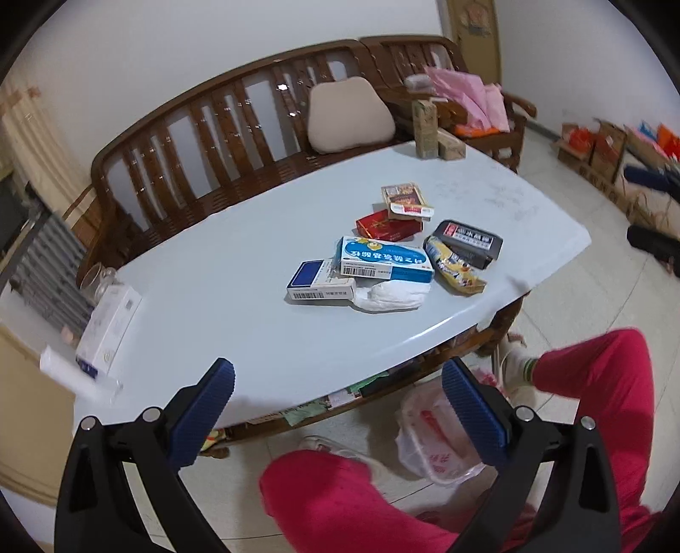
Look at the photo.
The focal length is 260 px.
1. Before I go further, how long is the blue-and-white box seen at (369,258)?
roughly 0.114 meters
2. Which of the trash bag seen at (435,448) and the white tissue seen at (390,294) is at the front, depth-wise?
the white tissue
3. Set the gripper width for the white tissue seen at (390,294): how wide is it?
roughly 0.034 meters
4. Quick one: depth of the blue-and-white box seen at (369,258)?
roughly 0.299 meters
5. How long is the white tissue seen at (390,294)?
roughly 0.089 meters
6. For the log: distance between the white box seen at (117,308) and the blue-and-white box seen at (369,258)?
roughly 0.478 meters
